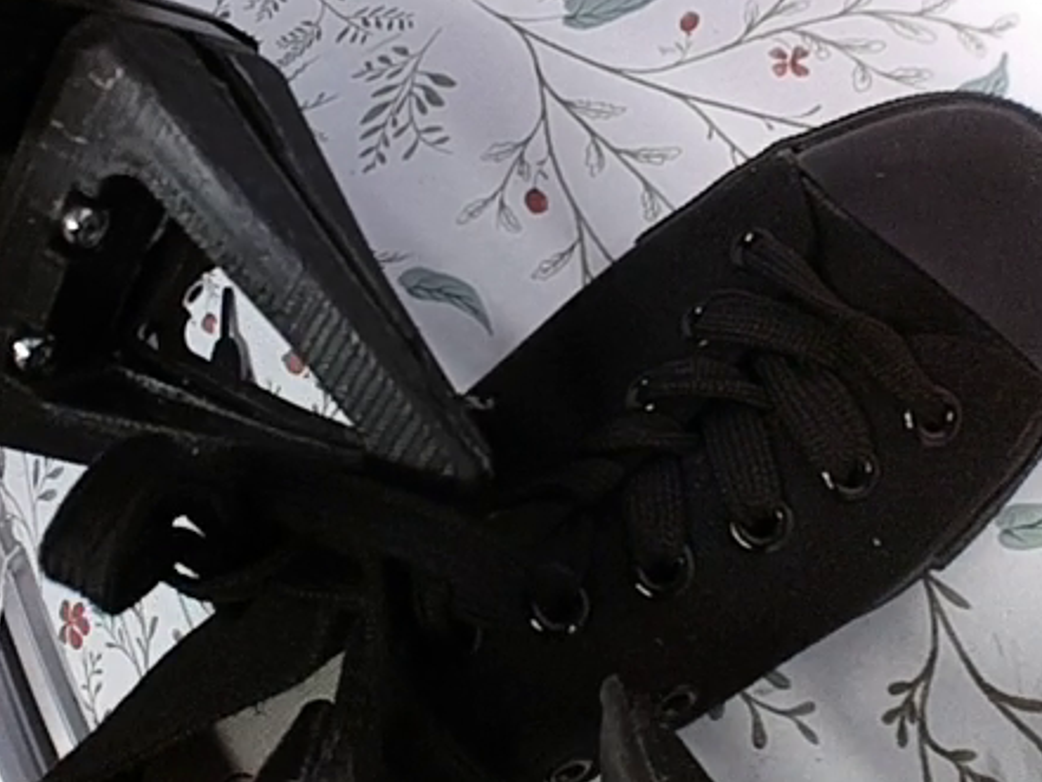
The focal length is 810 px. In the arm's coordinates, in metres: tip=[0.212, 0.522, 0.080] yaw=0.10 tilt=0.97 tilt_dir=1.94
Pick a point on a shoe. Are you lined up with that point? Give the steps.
Shoe: at (773, 419)
Where the gripper would land, going straight down: (516, 727)
Offset right in the image ≈ 0.043 m
Offset up in the image ≈ 0.043 m
Image right, in the arm's axes = (cos(yaw), sin(yaw)) = (cos(0.10), sin(0.10)) = (0.995, 0.100)
Image up, in the arm's axes = (-sin(yaw), cos(yaw)) = (-0.100, 0.995)
Move = offset right * image right + offset up * image up = 0.043 * (0.995, 0.100) + 0.043 * (-0.100, 0.995) = (0.038, 0.047) m
Goal = tip + move = (0.212, 0.522) + (0.038, 0.047) = (0.250, 0.569) m
Length of the move = sqrt(0.038^2 + 0.047^2) = 0.060 m
Lined up (within 0.02 m)? 0.060 >= 0.02, so no
